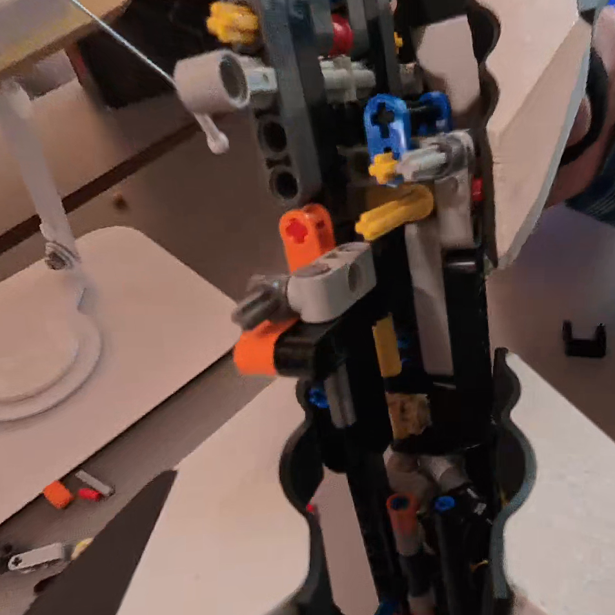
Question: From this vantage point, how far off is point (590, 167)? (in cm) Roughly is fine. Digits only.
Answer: 24

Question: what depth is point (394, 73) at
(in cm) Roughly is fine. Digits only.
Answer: 13

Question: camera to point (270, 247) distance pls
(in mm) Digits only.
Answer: 404

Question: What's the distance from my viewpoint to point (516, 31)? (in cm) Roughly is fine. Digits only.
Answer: 13

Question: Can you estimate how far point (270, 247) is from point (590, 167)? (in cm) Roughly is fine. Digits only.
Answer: 23

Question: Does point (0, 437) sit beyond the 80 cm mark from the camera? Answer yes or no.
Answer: No

